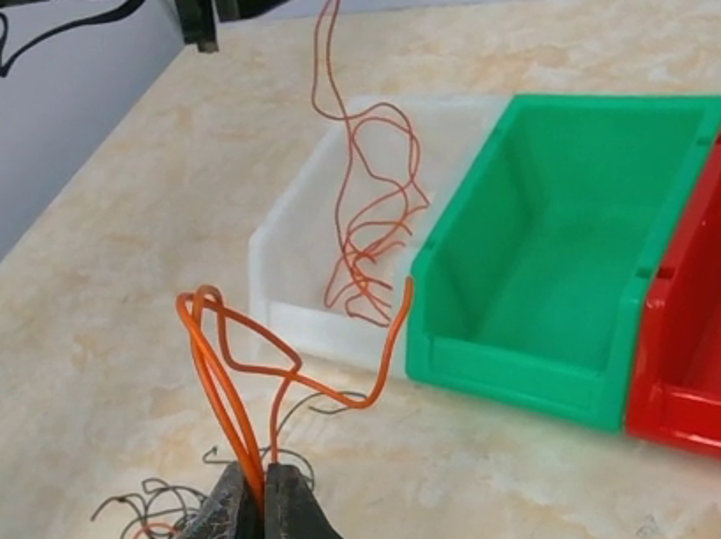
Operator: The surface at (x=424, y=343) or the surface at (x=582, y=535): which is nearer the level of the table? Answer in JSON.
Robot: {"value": "surface at (x=582, y=535)"}
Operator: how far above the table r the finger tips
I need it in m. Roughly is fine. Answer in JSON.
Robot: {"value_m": 0.25}
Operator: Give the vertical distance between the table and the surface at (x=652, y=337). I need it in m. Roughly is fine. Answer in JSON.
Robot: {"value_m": 0.07}
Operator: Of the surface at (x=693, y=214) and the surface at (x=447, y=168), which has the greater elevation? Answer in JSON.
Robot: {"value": "surface at (x=693, y=214)"}
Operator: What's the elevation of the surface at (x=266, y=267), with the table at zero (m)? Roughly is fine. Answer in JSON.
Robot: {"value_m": 0.06}
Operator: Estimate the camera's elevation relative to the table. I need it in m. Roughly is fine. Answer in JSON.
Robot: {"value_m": 0.37}
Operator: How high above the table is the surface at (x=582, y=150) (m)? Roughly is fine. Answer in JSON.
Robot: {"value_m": 0.05}
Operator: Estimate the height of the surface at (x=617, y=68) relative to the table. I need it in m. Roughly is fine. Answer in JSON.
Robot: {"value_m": 0.00}
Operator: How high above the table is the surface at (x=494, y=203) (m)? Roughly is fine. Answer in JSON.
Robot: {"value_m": 0.06}
